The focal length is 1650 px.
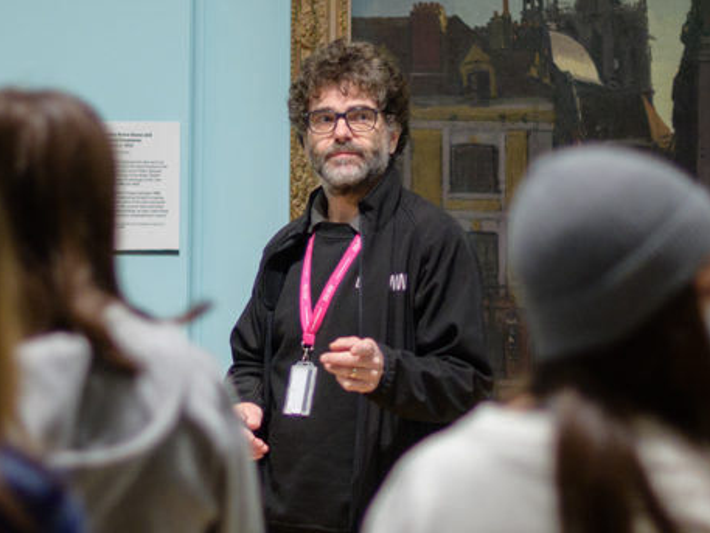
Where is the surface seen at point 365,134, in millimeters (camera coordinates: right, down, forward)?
(29, -360, 4563)

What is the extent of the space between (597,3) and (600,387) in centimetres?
381

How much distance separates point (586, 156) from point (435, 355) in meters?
2.51

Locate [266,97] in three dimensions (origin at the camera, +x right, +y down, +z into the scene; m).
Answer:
(-0.29, -0.55, 5.42)

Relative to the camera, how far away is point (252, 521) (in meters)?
2.17

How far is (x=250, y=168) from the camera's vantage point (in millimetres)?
5413

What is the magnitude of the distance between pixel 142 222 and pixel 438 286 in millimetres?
1363

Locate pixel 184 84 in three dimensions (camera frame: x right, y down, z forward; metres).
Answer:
(-0.55, -0.59, 5.39)

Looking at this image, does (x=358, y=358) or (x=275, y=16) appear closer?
(x=358, y=358)

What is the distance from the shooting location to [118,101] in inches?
212

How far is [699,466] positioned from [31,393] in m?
0.79

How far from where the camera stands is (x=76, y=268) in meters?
2.11

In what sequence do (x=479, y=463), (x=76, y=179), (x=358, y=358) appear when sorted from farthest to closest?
(x=358, y=358) > (x=76, y=179) > (x=479, y=463)

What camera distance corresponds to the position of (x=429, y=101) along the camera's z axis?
5.41 meters

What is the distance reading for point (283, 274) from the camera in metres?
4.64

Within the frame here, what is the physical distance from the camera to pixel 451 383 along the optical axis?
13.6 feet

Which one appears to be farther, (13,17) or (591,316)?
(13,17)

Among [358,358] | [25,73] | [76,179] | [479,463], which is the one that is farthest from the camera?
[25,73]

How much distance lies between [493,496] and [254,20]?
3840 mm

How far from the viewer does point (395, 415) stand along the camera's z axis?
4.33 m

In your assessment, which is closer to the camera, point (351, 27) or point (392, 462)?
point (392, 462)

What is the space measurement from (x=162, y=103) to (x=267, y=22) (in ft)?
1.42

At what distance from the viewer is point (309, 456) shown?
431 cm
